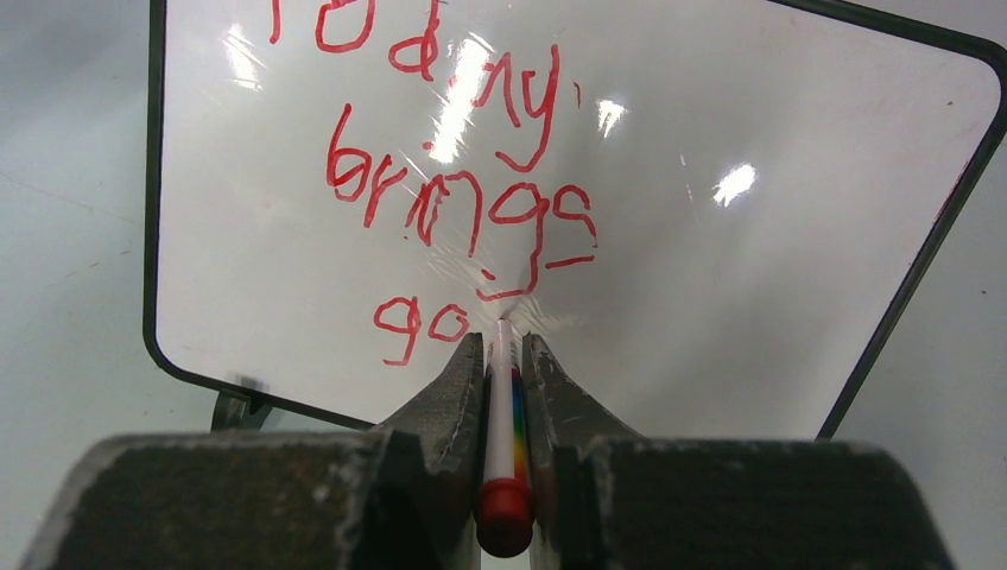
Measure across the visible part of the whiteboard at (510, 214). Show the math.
Actual span ≈ 30.6 cm
Edges: (149, 208), (949, 222)
Span in pixels = √((949 − 149)² + (222 − 208)²) = 800 px
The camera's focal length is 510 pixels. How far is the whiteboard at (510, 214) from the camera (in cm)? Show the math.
Distance = focal length × actual span ÷ span in pixels = 510 × 30.6 ÷ 800 = 19.5 cm
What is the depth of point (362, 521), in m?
0.036
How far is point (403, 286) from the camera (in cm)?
20.8
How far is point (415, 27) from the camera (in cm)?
17.8
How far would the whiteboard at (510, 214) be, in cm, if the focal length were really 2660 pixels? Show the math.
Distance = focal length × actual span ÷ span in pixels = 2660 × 30.6 ÷ 800 = 101.7 cm
